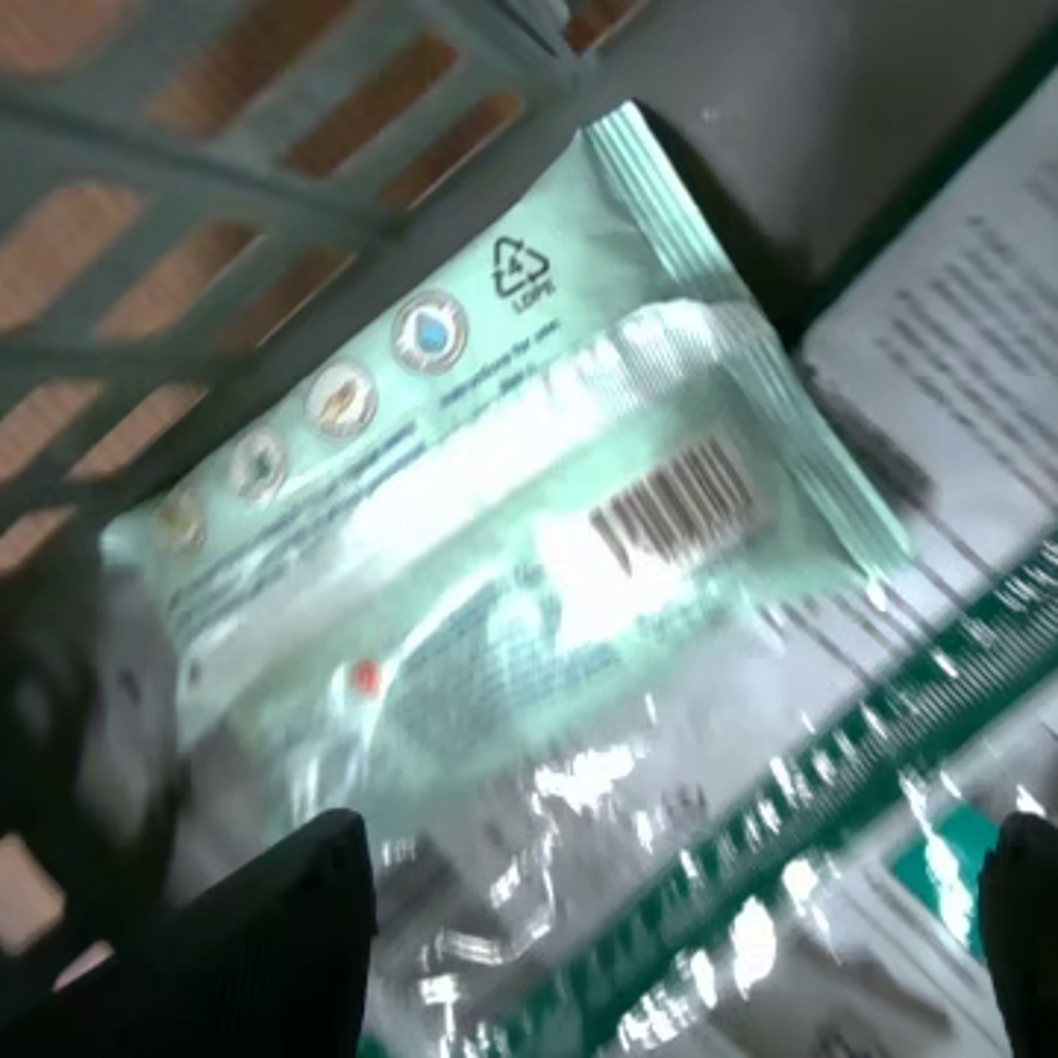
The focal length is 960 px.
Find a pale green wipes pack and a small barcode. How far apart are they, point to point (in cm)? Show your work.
Pale green wipes pack: at (548, 480), depth ≈ 15.8 cm
Small barcode: at (683, 512), depth ≈ 15.4 cm
Difference across the image ≈ 2.3 cm
Depth difference = 15.8 − 15.4 = 0.4 cm
Distance = √(difference across the image² + depth difference²) = √(2.3² + 0.4²) = 2.3 cm
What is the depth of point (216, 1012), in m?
0.069
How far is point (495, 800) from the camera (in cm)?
18.1
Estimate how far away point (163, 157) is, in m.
0.111
